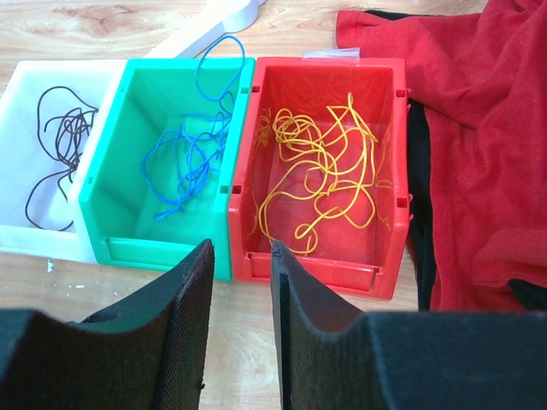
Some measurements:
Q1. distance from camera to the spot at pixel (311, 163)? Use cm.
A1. It's roughly 34.5 cm from the lens.

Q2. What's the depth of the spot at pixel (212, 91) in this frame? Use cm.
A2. Close to 33.7 cm.

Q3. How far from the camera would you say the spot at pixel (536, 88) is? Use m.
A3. It's 0.273 m away.

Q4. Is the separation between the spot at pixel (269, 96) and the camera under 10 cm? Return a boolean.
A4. false

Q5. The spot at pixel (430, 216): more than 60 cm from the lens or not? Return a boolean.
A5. false

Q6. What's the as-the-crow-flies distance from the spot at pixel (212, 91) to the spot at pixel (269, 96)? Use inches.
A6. The distance is about 2.3 in.

